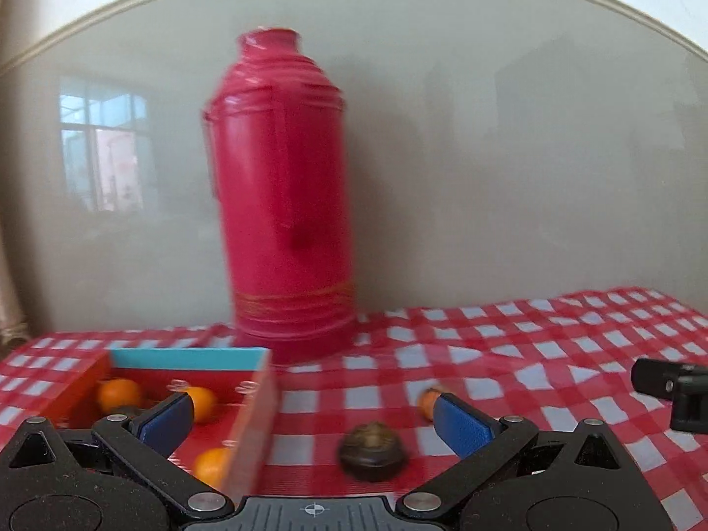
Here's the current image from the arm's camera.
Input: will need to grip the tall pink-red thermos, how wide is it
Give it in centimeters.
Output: Looks like 13.0 centimeters.
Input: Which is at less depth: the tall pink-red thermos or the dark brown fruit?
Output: The dark brown fruit is closer.
